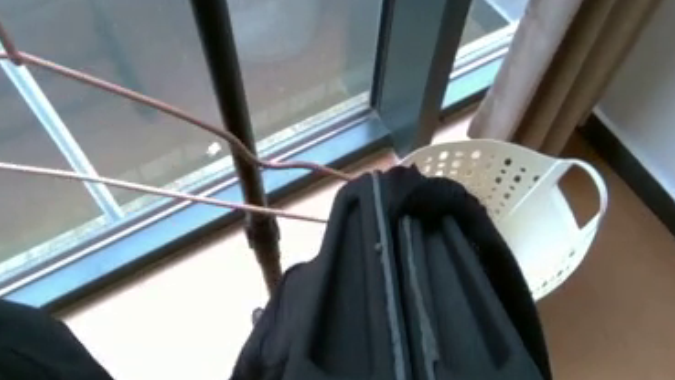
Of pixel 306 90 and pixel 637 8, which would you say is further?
pixel 306 90

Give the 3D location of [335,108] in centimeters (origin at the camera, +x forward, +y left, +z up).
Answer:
(153.5, 0.4, 20.6)

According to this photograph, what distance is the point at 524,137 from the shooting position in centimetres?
141.8

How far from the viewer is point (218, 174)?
148.8cm

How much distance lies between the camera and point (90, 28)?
3.182 ft

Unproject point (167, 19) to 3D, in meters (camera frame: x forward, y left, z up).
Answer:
(1.035, 0.289, 0.291)

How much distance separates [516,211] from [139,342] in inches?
35.00

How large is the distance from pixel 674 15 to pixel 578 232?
49.8cm

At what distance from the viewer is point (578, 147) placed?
1.616 metres

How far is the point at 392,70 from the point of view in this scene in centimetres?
137.5

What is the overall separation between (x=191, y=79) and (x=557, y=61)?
2.372 ft

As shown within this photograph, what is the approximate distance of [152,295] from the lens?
139.3cm

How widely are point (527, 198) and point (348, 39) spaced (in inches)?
20.48

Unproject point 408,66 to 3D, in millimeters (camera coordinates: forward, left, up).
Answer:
(1291, -153, 263)

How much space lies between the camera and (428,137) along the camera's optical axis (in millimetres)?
1465

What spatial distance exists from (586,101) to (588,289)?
441 millimetres

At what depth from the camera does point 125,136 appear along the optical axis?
3.985ft

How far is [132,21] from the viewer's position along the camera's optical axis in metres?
1.003

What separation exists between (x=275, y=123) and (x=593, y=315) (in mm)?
874
